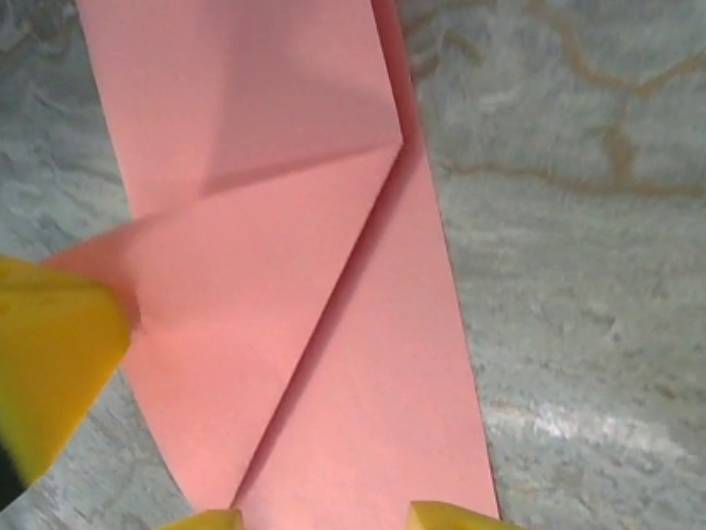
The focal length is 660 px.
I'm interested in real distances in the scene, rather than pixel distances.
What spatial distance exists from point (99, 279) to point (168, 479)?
0.09m

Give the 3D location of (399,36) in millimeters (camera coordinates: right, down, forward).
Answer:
(8, -41, 120)

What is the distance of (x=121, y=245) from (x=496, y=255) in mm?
86

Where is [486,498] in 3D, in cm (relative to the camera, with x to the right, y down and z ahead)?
(2.6, 4.6, 13.1)

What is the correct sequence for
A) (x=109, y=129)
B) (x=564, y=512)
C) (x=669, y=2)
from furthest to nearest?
(x=109, y=129) > (x=564, y=512) > (x=669, y=2)

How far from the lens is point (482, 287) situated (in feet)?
0.39

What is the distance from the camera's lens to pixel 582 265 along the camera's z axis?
0.11m

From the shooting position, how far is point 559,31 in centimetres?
10.1

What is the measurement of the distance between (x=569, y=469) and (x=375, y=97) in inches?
2.98

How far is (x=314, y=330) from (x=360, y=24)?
0.216 feet

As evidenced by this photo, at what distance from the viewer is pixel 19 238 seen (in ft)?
0.83

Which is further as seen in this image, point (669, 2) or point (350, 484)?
point (350, 484)

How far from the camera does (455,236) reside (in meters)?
0.12

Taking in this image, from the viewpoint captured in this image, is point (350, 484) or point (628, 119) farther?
point (350, 484)

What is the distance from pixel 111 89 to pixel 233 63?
0.179ft

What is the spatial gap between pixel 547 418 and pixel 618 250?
33 millimetres

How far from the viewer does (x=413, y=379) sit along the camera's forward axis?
0.14 metres

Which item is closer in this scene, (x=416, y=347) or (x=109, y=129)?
(x=416, y=347)

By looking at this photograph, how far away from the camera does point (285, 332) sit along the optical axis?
15.6cm

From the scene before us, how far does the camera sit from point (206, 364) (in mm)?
172

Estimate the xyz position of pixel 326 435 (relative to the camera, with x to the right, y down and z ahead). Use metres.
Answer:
(-0.006, 0.041, 0.157)

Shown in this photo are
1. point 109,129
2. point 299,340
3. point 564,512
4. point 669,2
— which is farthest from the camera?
point 109,129

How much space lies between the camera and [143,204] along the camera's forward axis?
18.8 centimetres
